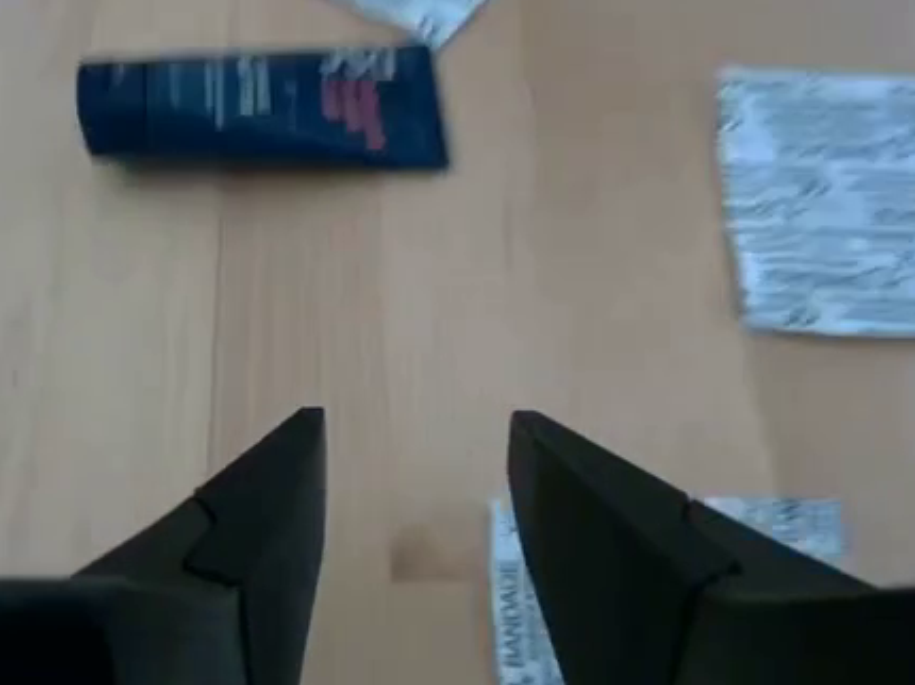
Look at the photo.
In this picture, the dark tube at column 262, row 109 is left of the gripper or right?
left
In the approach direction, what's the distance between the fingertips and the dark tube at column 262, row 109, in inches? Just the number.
4.1
